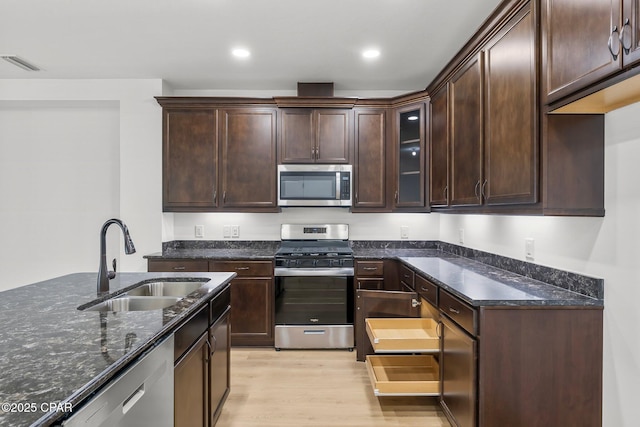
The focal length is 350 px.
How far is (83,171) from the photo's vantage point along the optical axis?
392cm

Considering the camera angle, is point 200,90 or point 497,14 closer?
point 497,14

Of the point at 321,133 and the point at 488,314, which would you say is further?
the point at 321,133

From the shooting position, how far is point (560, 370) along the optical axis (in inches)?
65.8

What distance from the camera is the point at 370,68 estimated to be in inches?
134

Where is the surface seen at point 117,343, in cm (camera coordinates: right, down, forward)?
(-64, 41, 113)

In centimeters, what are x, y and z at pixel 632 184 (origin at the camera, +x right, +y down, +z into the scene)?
(139, -13, 157)

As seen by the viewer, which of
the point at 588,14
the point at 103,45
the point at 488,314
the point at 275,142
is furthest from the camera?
the point at 275,142

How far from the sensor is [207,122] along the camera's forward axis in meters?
3.61

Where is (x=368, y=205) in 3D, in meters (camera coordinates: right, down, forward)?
(0.50, -0.08, 3.66)

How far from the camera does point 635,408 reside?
5.07 ft

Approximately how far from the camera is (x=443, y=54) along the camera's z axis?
10.3ft

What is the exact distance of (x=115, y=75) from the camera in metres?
3.61

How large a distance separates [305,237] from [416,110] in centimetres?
174

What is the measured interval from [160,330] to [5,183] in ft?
13.0

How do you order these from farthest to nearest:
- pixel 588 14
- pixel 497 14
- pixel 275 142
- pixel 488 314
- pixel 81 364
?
pixel 275 142 > pixel 497 14 > pixel 488 314 > pixel 588 14 > pixel 81 364

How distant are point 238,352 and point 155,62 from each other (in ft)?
9.20

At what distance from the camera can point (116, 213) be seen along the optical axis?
12.9 ft

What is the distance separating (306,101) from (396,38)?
1.10 m

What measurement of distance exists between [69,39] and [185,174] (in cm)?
141

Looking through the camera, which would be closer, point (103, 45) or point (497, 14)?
point (497, 14)

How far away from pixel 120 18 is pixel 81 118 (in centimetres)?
186

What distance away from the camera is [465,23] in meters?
2.60
